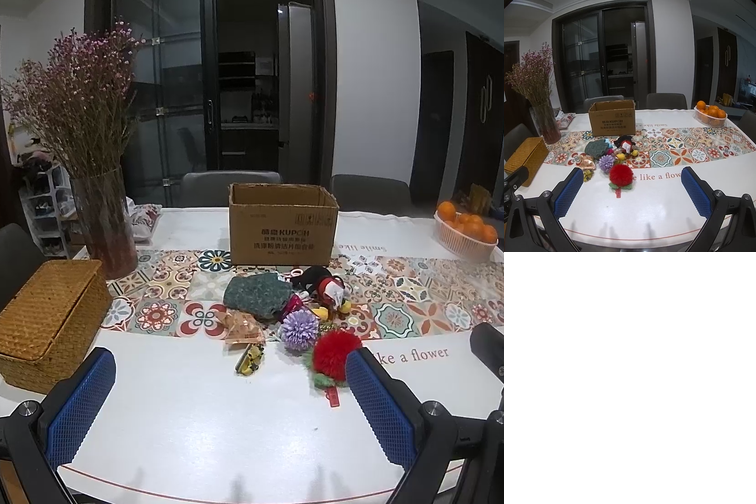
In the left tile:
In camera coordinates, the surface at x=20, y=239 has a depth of 68.9 centimetres.
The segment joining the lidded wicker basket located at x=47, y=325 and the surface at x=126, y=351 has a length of 14.3 centimetres.
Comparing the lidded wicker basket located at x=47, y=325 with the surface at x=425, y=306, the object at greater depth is the surface at x=425, y=306.
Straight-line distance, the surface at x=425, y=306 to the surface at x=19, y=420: 66.1 centimetres.
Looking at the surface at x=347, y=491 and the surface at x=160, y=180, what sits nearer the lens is the surface at x=347, y=491.
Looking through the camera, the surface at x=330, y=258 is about 64.1 centimetres away.
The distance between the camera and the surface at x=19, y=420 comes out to 5.0 centimetres.
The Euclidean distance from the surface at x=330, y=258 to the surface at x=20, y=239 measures 94.4 centimetres.
